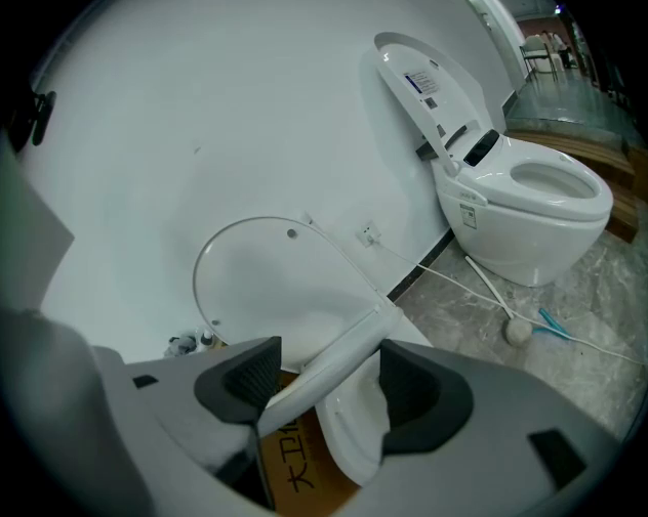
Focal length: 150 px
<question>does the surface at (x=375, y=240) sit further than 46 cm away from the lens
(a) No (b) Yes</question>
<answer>b</answer>
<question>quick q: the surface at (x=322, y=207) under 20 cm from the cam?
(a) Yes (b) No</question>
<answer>b</answer>
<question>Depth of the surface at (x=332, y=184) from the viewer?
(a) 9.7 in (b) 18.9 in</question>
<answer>b</answer>
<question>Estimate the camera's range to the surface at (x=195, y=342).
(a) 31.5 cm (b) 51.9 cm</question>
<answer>b</answer>
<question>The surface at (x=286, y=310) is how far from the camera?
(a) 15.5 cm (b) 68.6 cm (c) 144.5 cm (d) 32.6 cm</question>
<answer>d</answer>
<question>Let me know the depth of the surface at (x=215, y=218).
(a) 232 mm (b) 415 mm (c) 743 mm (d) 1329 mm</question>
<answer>b</answer>
